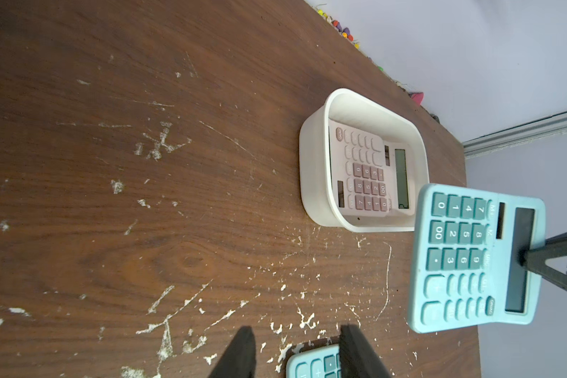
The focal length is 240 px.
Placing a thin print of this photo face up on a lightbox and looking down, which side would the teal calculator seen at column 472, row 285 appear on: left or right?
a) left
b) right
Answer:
b)
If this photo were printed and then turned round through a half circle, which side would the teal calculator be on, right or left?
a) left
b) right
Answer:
a)
